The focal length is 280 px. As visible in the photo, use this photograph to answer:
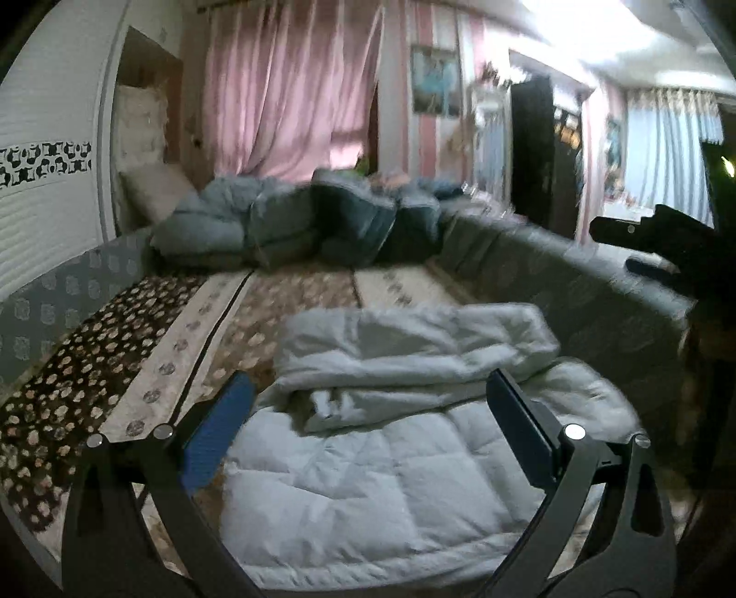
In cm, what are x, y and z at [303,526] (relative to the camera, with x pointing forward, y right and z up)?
(18.3, -5.5, -20.3)

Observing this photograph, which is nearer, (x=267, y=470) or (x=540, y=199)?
(x=267, y=470)

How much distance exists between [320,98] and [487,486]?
7.305 feet

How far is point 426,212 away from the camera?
115.2cm

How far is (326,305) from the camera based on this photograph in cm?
83.6

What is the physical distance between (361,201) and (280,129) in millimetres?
1196

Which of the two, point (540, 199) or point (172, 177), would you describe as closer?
point (172, 177)

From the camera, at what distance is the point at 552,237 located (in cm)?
67.2

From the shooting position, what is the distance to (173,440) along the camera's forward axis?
2.42 inches

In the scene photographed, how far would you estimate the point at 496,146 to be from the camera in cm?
197.0

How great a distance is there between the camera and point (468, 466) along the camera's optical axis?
0.27 m

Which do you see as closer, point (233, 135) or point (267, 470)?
point (267, 470)

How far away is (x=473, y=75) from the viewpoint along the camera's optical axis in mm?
1704

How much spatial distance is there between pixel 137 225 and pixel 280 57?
155.7cm

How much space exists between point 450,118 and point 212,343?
2.22 m

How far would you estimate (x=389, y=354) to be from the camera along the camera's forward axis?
1.371ft

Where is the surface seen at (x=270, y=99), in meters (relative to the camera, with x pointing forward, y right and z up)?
(1.627, -0.706, 1.428)
